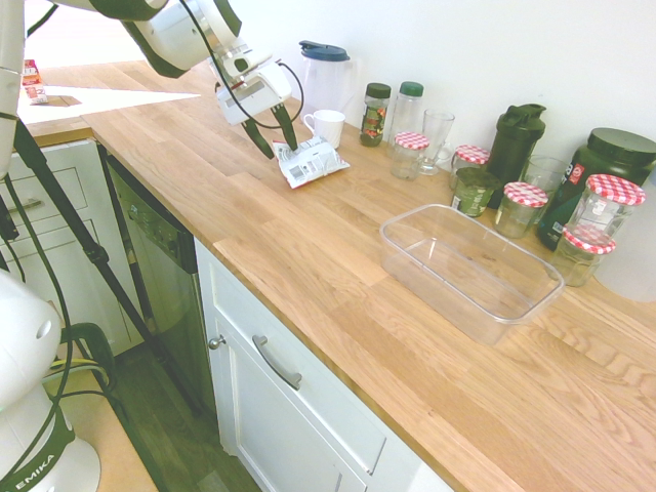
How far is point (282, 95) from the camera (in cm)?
77.2
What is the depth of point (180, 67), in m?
0.71
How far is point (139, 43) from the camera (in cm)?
61.9
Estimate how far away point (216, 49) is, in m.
0.71
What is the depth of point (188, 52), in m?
0.69
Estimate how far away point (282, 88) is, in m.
0.77
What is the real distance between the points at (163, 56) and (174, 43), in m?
0.03
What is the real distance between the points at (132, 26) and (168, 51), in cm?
10.1
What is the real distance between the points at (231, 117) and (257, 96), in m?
0.12
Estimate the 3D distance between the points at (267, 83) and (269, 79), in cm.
1.2
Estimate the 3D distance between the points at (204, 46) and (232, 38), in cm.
5.1
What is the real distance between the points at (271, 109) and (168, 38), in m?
0.22
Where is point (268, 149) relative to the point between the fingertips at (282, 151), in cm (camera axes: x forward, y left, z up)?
2.3, 3.5, 1.0
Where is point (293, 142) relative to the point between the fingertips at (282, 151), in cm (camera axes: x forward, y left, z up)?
-3.9, -2.8, 0.8
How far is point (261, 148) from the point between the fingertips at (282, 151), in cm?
5.2
